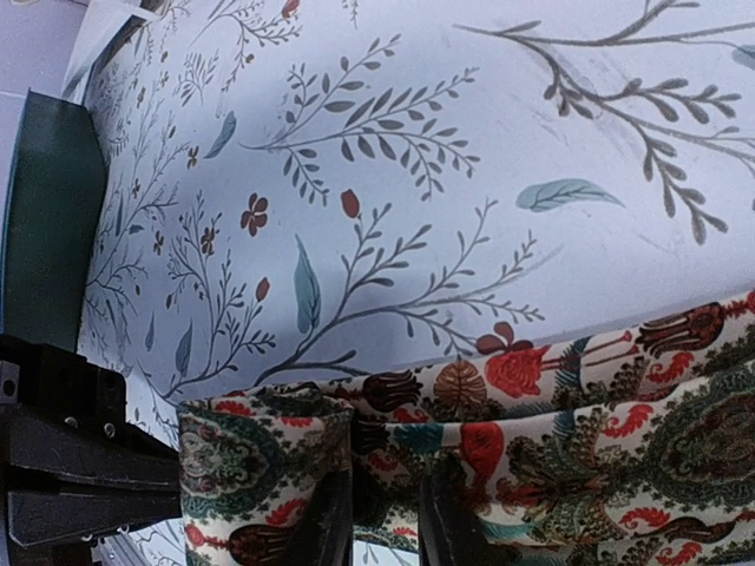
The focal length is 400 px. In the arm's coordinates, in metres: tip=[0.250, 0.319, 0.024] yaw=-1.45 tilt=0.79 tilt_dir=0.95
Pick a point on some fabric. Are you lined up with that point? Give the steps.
Fabric: pixel (604, 447)
Spot straight below the gripper: (397, 478)
Gap right in the image ≈ 0.051 m
Gap up in the image ≈ 0.016 m
Image right, in the arm's axes = (cos(yaw), sin(yaw)) = (cos(-1.45), sin(-1.45)) = (0.121, -0.993)
Image up, in the arm's axes = (-sin(yaw), cos(yaw)) = (0.993, 0.121)
Move = gap right × image right + gap up × image up = 0.051 × (0.121, -0.993) + 0.016 × (0.993, 0.121) = (0.022, -0.049) m
New position = tip + move = (0.250, 0.319) + (0.022, -0.049) = (0.272, 0.270) m
Length of the move = √(0.022² + (-0.049)²) = 0.054 m
Lined up (within 0.02 m)? 0.054 ≥ 0.02, so no
